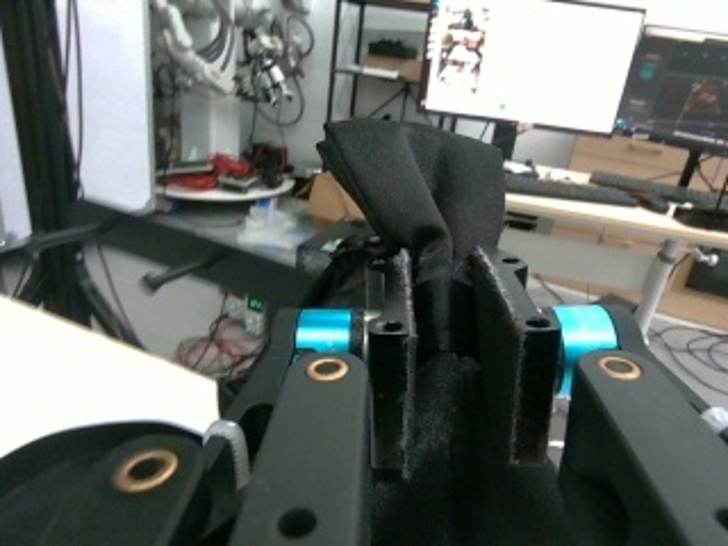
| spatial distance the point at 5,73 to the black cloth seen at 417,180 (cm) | 141.5 |
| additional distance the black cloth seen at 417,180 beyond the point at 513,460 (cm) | 5.0 |
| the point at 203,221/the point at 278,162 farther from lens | point at 278,162 |
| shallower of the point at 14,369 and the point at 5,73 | point at 14,369 |
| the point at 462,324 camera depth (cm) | 10.8 |
